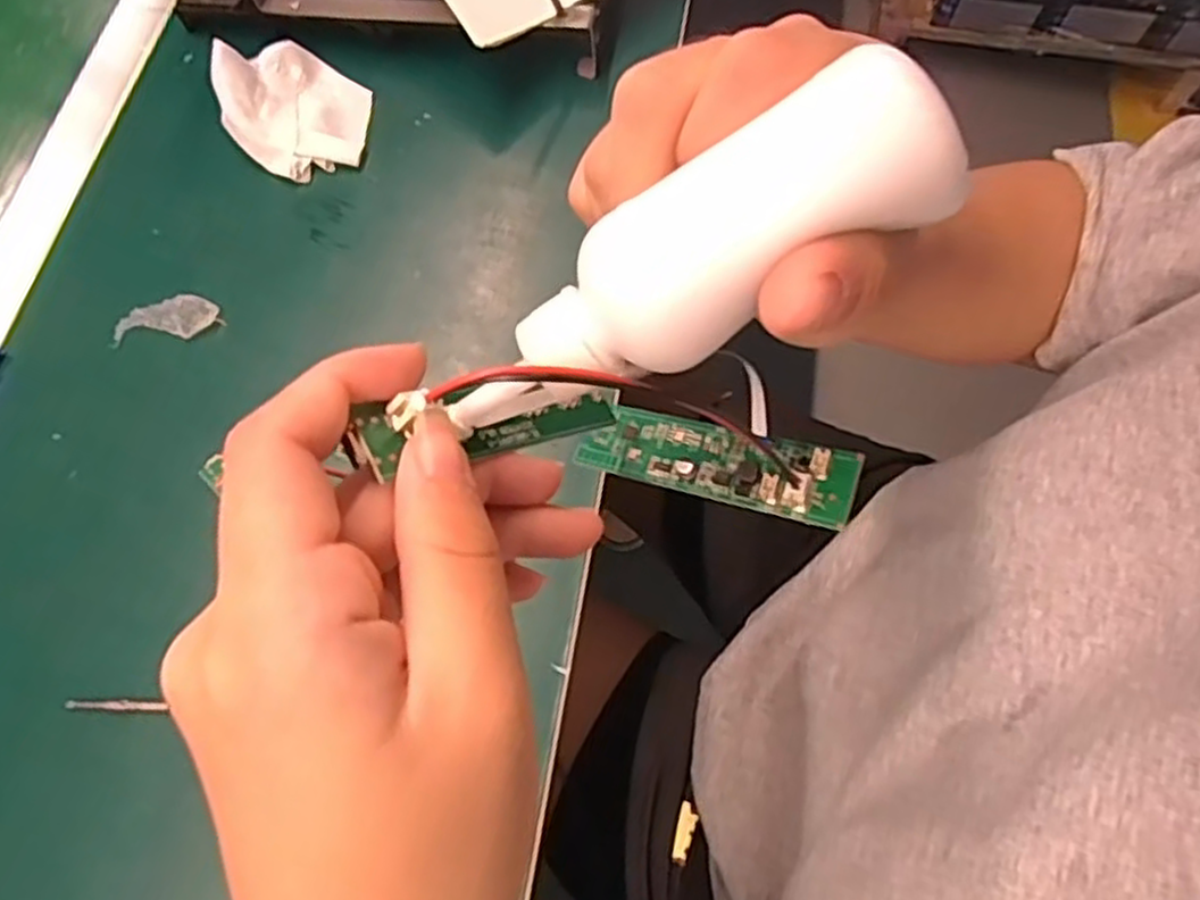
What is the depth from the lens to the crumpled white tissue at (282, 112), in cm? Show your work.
Edges: (215, 99), (373, 99)
Physical size parallel to the image plane ≈ 9.6 cm
Size in the image = 373 - 215 = 158 px
Focal length ≈ 840 px
Distance from the camera = focal length × physical size / size in the image = 840 × 9.6 / 158 = 51.0 cm
